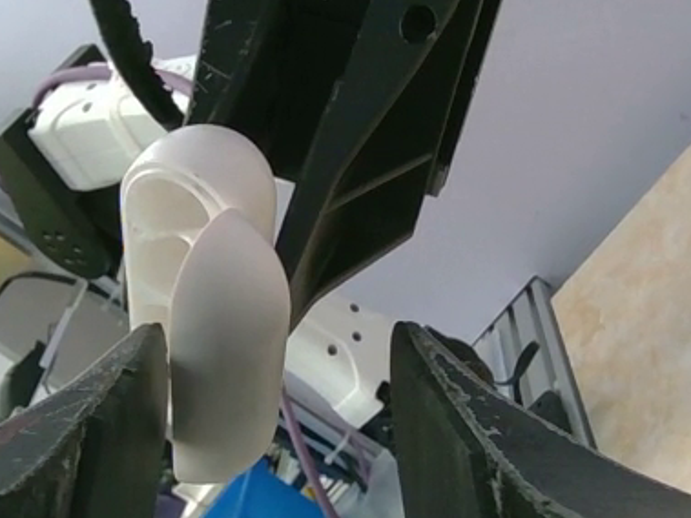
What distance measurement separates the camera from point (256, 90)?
0.19 m

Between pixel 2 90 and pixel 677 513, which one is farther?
pixel 2 90

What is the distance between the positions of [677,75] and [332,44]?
0.64 m

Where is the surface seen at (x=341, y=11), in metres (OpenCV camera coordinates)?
(-0.001, -0.064, 0.202)

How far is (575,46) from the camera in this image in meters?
0.74

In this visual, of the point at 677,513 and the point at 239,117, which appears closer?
the point at 677,513

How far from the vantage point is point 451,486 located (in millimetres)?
89

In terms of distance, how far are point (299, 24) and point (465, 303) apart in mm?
684

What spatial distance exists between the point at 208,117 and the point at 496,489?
4.78 inches

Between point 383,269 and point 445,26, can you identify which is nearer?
point 445,26

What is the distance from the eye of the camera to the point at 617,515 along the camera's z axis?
6.6 centimetres

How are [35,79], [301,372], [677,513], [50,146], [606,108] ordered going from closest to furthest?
[677,513], [50,146], [301,372], [606,108], [35,79]

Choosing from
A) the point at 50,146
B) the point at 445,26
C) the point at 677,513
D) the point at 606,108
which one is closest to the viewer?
the point at 677,513

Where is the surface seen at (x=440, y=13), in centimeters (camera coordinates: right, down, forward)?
(2.1, -5.5, 17.5)

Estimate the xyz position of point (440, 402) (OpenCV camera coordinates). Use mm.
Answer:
(12, 18, 103)

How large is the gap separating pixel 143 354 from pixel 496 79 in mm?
692

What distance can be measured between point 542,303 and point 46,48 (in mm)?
572

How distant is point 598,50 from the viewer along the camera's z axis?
74.4 cm

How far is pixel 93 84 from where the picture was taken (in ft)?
1.45

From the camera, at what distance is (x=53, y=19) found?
0.79 m

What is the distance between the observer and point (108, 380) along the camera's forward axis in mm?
109

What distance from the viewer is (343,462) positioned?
0.94 meters
